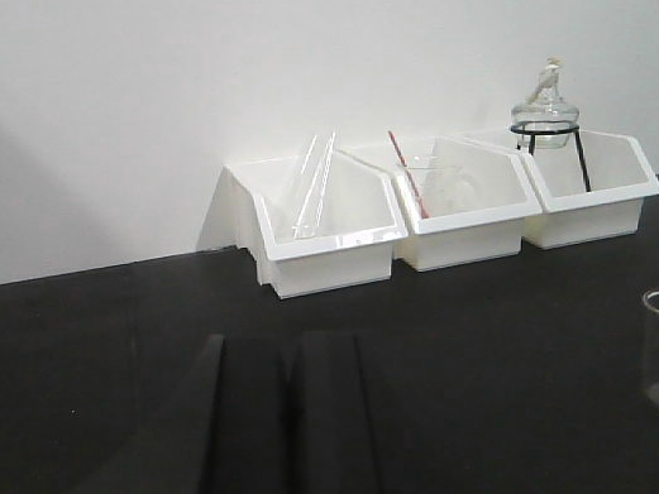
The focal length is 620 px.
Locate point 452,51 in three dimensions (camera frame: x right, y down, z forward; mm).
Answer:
(170, -273, 874)

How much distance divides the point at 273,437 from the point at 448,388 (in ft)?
1.360

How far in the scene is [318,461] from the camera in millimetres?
82

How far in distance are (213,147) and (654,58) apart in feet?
2.272

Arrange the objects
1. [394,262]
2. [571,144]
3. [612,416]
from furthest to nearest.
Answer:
1. [571,144]
2. [394,262]
3. [612,416]

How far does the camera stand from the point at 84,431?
456mm

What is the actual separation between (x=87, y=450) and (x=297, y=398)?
0.395m

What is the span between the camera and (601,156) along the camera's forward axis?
2.673 feet

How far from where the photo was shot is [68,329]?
62.4cm

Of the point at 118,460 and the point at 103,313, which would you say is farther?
the point at 103,313

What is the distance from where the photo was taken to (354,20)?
0.815 m

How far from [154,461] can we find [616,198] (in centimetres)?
74.5

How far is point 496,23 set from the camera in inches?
34.80

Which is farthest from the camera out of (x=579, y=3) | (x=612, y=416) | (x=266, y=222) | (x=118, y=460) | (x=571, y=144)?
(x=579, y=3)

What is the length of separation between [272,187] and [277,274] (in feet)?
0.685

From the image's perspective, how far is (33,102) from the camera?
0.715m

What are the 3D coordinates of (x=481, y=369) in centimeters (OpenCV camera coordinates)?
(11.8, 9.6, 50.6)

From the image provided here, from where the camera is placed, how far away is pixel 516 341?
1.793ft

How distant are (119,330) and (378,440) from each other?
0.573m

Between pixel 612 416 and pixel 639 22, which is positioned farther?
pixel 639 22

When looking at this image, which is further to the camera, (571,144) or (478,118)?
(478,118)

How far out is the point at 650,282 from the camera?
25.45 inches

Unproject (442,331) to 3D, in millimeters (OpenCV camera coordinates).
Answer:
(100, 75, 571)
